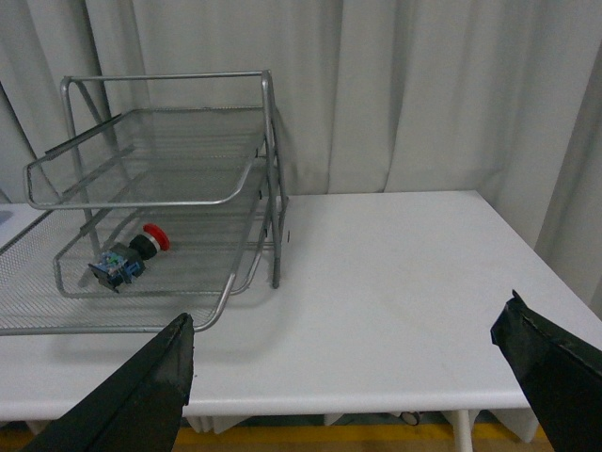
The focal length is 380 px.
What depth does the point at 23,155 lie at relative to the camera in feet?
2.344

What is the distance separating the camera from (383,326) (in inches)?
18.18

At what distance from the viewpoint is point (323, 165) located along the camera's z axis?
0.735 metres

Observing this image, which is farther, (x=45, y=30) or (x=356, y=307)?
(x=45, y=30)

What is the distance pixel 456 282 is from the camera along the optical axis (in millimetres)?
530

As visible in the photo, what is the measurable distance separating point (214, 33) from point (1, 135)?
1.488 feet

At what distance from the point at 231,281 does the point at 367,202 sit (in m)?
0.470

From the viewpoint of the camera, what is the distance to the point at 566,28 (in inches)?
22.44

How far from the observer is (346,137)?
27.47 inches

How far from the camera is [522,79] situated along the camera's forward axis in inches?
25.23

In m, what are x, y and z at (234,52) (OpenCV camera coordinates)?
(-0.109, -0.291, 0.609)

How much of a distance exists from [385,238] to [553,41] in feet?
1.332

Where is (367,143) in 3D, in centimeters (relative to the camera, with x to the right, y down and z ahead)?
(12.4, -16.4, 70.6)

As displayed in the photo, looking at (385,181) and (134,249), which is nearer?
(134,249)

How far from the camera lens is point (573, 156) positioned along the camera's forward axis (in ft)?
2.245

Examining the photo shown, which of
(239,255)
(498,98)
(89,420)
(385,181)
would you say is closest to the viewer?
(89,420)

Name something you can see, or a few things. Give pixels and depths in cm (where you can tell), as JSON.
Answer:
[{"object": "rack", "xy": [150, 202]}, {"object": "button", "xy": [127, 256], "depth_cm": 40.2}]

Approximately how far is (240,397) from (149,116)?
0.510 m
